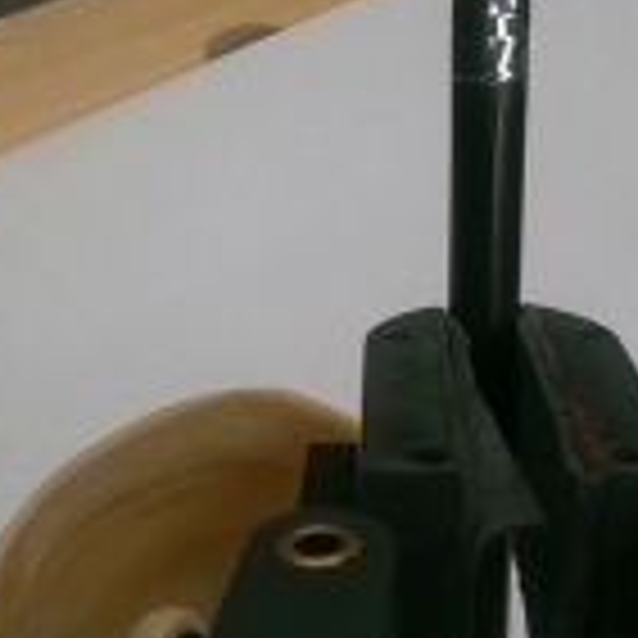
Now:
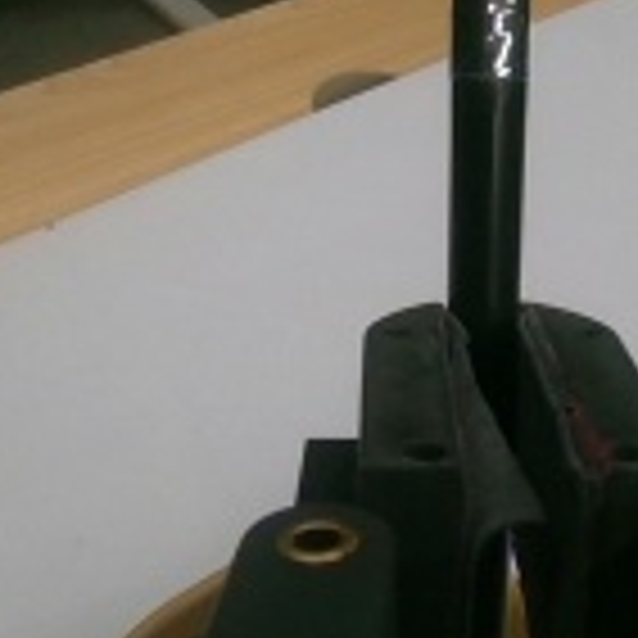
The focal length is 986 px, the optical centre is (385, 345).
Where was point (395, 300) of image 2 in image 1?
[284, 230]
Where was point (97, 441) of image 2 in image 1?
[16, 362]
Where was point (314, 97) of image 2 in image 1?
[207, 49]
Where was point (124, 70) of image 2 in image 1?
[23, 27]
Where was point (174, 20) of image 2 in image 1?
out of view
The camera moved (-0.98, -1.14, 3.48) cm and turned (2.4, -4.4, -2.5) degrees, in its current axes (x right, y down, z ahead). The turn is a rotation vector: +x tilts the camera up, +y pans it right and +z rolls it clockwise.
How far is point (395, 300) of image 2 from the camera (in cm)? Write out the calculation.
Match in image 1: (284, 230)
Lens distortion: small
Corrected for the turn = (284, 230) rotated by (-2.4, 4.4, 2.5) degrees = (364, 270)
Shift in x = 364 - 395 = -31 px
Pixels from centre = 364 - 385 = -21 px
Depth = (focal length * move right - pixels from centre * move ahead) / shift = (986 * (-0.98) - (-21) * 3.48) / (-31) = (-966.28 - (-73.08)) / (-31) = -893.2 / (-31) = 28.8 cm
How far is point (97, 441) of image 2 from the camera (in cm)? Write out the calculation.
Match in image 1: (16, 362)
Lens distortion: small
Corrected for the turn = (16, 362) rotated by (-2.4, 4.4, 2.5) degrees = (98, 388)
Shift in y = 388 - 441 = -53 px
Pixels from centre = 388 - 345 = 43 px
Depth = (focal length * move down - pixels from centre * move ahead) / shift = (986 * (-1.14) - 43 * 3.48) / (-53) = (-1124.04 - 149.64) / (-53) = -1273.68 / (-53) = 24.0 cm
